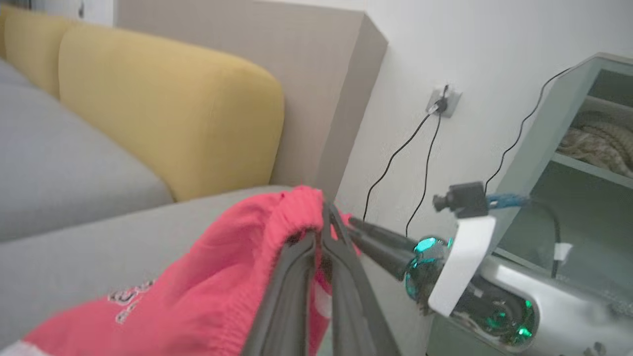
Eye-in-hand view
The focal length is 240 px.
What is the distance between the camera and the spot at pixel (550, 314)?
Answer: The spot at pixel (550, 314) sits about 0.17 m away.
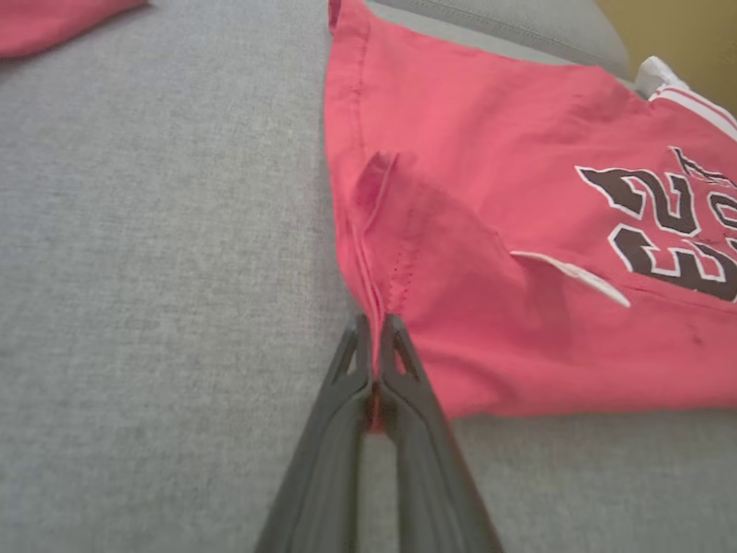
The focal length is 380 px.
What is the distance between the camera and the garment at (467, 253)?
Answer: The garment at (467, 253) sits about 0.11 m away.
